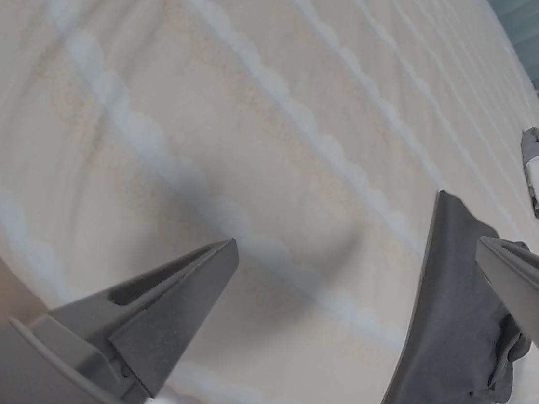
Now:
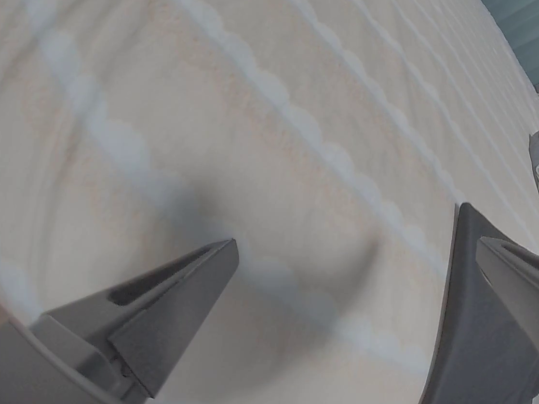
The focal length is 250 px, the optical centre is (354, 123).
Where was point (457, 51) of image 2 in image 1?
[453, 47]
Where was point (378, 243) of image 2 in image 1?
[364, 226]
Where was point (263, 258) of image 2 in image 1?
[263, 234]
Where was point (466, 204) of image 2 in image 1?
[445, 192]
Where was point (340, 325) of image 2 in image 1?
[327, 296]
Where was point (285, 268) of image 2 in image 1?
[280, 243]
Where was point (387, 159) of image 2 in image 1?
[376, 151]
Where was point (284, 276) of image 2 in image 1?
[279, 251]
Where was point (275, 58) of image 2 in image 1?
[277, 57]
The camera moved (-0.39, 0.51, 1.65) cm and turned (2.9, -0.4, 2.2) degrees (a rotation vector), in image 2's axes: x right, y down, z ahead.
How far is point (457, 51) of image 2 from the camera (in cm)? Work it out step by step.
Match in image 1: (453, 47)
Lens distortion: too large to triangulate
Estimated depth ≈ 39.2 cm
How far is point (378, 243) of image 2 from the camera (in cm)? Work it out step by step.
Match in image 1: (364, 226)
Lens distortion: too large to triangulate
Estimated depth ≈ 14.6 cm
